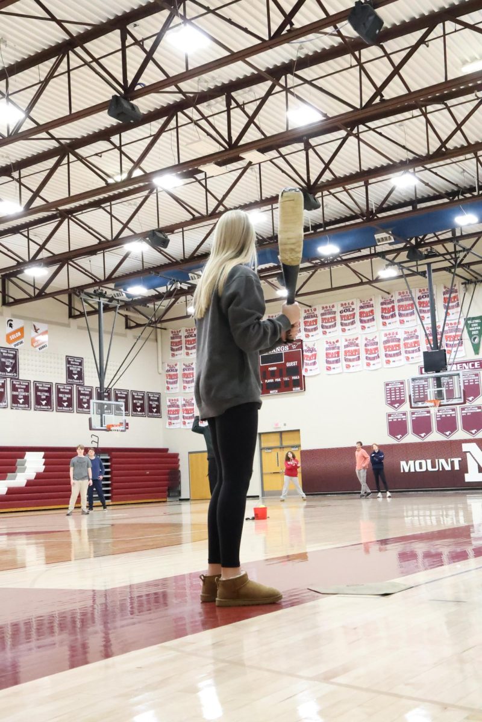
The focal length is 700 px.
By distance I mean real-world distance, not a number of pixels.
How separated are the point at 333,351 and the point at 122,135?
1345 cm

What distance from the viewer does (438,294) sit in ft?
81.4

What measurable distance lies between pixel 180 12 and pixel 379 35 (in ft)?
12.0

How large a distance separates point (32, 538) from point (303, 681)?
8380mm

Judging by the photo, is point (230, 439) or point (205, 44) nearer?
point (230, 439)

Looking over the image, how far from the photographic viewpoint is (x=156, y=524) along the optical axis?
11.9 meters

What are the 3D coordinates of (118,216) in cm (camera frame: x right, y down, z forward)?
(-365, -433, 2077)

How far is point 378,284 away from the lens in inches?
1027

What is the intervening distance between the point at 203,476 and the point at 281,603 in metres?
26.6

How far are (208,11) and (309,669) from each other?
37.7 feet

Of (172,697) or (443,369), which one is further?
(443,369)

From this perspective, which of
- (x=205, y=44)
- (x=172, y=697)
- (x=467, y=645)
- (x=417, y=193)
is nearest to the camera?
(x=172, y=697)

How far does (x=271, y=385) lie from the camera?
1111 inches

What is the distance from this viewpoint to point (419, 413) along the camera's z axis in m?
24.7

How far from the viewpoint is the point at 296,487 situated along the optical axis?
22.2 m

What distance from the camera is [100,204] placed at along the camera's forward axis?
60.6 ft

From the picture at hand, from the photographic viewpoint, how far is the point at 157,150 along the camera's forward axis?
54.6 feet

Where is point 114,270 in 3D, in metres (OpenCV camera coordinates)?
(-3.75, -2.70, 20.67)

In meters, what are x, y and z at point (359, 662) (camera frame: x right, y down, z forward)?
(0.35, 0.89, 2.06)

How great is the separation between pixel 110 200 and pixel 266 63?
6018 millimetres

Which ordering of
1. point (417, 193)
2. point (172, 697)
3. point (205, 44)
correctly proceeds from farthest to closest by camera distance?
point (417, 193), point (205, 44), point (172, 697)

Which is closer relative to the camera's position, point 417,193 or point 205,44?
point 205,44

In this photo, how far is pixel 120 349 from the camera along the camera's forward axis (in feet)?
96.8
